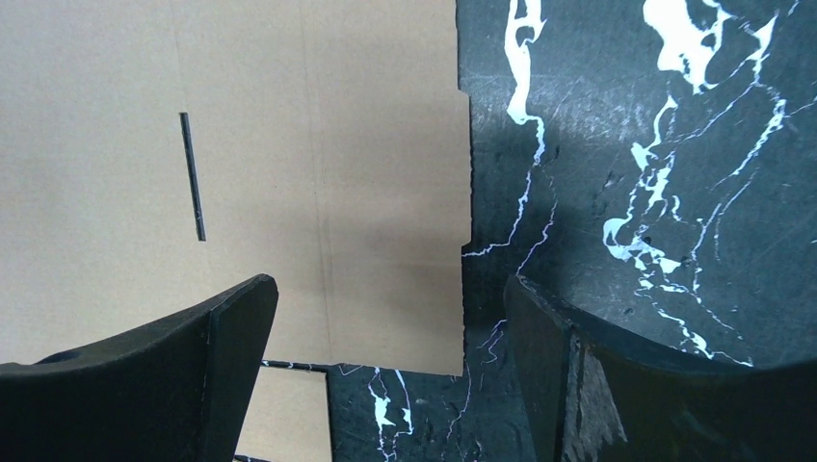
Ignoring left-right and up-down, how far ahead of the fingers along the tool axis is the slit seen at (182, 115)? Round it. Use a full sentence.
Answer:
The approach depth from the fingertips to the slit seen at (182, 115) is about 8 cm.
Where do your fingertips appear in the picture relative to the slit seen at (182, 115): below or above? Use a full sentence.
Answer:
In the picture, the fingertips are below the slit seen at (182, 115).
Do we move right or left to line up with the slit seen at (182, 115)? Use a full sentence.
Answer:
The lateral correction needed for the slit seen at (182, 115) is to the left.
